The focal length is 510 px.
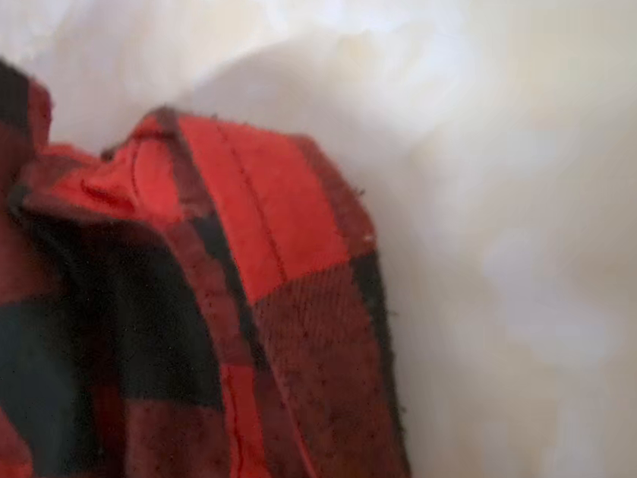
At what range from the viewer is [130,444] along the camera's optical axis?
0.365 feet

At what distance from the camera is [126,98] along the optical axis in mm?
156

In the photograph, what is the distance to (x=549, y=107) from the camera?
10.1cm

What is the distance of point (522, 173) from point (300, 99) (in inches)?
2.03

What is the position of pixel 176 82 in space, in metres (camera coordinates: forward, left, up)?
(0.146, 0.041, 0.041)

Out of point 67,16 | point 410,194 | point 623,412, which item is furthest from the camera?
point 67,16

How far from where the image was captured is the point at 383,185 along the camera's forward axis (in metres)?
0.11

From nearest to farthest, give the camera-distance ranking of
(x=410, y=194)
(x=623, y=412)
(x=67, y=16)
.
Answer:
(x=623, y=412), (x=410, y=194), (x=67, y=16)

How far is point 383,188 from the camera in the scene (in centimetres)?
11.4

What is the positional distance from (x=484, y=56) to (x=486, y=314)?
0.05 metres

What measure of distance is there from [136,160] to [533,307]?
0.08 meters

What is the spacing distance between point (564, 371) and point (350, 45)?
76 mm

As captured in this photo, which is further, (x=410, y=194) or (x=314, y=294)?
(x=410, y=194)

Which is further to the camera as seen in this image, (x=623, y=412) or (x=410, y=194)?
(x=410, y=194)

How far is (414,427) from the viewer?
10.5 cm

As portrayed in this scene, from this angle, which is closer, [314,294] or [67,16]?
[314,294]

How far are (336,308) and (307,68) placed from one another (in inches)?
2.34

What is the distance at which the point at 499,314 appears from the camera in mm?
101

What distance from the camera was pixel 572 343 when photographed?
0.311 ft

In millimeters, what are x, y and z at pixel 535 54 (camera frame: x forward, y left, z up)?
(103, -38, 30)

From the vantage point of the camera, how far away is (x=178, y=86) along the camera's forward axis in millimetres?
145

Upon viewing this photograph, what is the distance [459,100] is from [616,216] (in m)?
0.03

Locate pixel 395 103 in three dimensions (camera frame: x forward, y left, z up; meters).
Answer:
(0.115, -0.015, 0.026)
